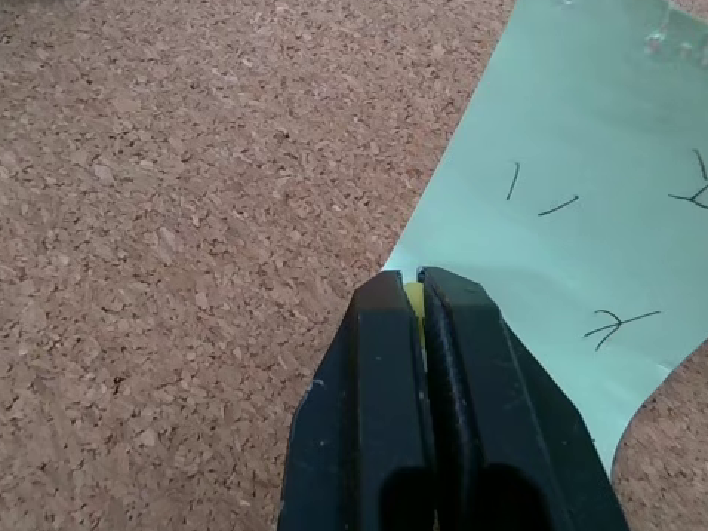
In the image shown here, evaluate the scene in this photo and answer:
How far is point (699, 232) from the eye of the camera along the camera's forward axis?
8.9cm

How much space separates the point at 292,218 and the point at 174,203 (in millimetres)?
23

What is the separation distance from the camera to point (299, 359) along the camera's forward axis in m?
0.101

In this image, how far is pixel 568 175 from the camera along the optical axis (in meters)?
0.096

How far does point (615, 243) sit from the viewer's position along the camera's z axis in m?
0.097

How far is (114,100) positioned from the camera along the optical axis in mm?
121

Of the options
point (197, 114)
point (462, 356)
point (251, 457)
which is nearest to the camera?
point (462, 356)

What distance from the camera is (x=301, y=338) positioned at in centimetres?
10.3

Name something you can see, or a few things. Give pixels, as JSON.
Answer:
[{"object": "small yellowish pushpin", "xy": [413, 301]}]

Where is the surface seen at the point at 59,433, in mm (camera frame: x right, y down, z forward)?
(-46, 26, 91)

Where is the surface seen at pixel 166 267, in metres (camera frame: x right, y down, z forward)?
(-0.034, 0.000, 0.105)

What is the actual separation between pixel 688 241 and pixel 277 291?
6.9 cm

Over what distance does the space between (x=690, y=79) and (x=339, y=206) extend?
6.4cm

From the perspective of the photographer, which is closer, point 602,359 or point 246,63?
point 602,359

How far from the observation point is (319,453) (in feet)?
0.206

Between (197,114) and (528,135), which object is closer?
(528,135)

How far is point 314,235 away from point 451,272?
0.027 metres

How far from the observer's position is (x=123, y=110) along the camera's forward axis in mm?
120
